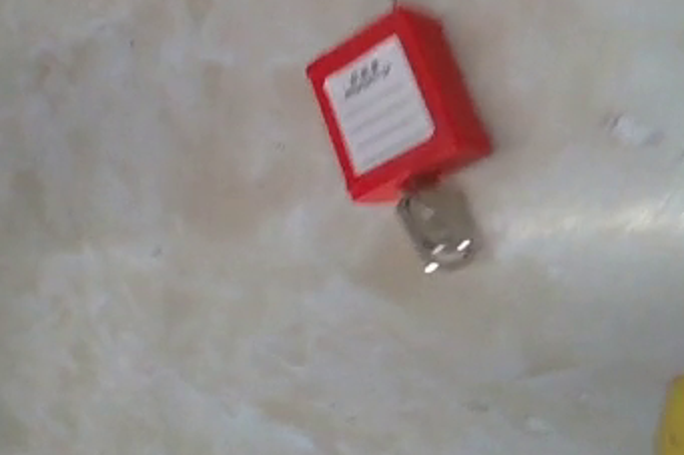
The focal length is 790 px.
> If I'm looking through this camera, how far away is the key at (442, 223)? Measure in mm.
In this image, the depth of the key at (442, 223) is roughly 227 millimeters.
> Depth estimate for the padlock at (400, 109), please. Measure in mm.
Along the camera's viewing axis, the padlock at (400, 109) is 215 millimeters out.
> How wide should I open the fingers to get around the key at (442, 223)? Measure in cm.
A grasp on the key at (442, 223) requires a jaw opening of about 1.9 centimeters.
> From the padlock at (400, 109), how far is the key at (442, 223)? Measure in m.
Straight-line distance, the padlock at (400, 109) to the key at (442, 223): 0.038 meters.
